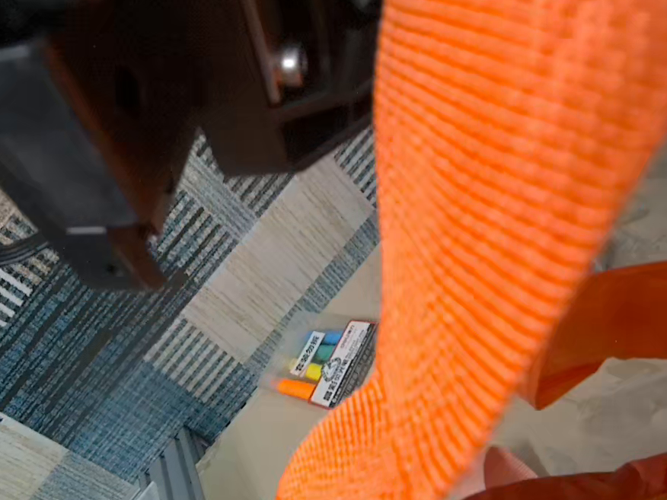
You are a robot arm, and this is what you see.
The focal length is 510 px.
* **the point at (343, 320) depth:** 21.4 in
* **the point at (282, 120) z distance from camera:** 3.6 in
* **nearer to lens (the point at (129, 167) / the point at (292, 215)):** the point at (129, 167)
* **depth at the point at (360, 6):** 3.6 in
